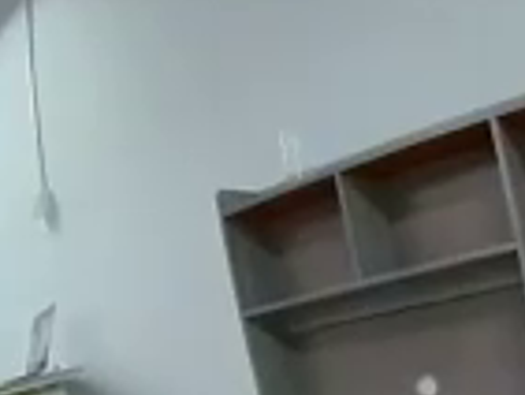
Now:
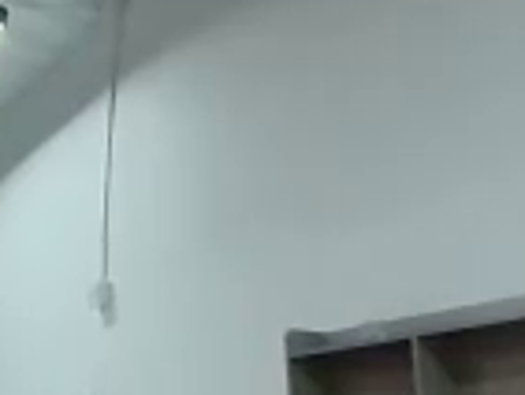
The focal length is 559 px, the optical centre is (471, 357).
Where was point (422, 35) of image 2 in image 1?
out of view
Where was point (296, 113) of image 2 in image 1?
out of view
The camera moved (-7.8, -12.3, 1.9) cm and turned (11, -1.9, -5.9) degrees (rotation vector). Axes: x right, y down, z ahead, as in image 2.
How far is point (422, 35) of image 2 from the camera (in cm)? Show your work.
Match in image 1: out of view, so can't triangulate
Estimated depth ≈ 116.6 cm
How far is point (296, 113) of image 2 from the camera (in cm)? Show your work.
Match in image 1: out of view, so can't triangulate
Estimated depth ≈ 131.5 cm
